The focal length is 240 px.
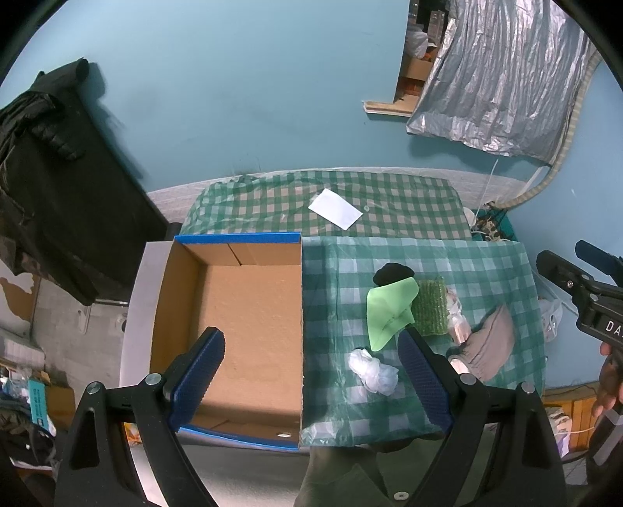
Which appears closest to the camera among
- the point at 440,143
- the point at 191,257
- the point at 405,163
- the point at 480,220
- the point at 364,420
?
the point at 364,420

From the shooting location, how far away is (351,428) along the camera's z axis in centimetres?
32.9

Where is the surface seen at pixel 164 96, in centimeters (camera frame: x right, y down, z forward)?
(-48.5, -55.6, 53.9)

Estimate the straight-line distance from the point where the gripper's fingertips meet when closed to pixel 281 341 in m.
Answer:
0.291

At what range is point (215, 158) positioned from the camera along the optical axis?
848 mm

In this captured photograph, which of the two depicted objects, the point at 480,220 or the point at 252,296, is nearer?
the point at 252,296

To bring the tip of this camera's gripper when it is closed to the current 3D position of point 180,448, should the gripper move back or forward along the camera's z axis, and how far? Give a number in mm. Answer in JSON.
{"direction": "back", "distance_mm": 86}

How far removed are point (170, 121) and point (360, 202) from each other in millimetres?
808

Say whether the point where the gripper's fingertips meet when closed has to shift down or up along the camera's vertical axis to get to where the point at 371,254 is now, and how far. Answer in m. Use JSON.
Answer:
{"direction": "up", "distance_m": 0.052}

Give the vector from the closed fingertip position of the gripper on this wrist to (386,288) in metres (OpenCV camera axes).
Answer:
(0.130, 0.009, 0.258)

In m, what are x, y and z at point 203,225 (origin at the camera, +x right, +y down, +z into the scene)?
(-0.435, -0.151, 0.896)

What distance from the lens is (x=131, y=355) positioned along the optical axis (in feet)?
1.231

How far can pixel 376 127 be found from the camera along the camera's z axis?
75.6cm

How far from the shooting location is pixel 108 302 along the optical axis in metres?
1.148

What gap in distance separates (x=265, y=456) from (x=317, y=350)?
2.294ft

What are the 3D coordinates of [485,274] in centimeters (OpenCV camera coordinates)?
(40.1, 2.6, 43.9)

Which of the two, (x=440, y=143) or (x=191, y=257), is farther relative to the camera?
(x=440, y=143)

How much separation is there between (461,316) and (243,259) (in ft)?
1.384

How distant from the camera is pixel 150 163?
31.38 inches

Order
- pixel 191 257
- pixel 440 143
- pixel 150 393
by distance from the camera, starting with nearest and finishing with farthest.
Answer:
pixel 150 393 < pixel 191 257 < pixel 440 143

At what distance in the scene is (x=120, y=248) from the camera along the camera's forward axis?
2.517 feet

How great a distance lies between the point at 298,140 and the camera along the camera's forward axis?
0.811 meters

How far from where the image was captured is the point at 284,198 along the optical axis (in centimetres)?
95.7

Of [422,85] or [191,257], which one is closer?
[191,257]

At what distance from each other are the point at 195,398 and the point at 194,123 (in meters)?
0.893

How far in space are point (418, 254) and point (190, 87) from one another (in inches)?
32.40

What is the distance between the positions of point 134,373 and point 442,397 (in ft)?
1.778
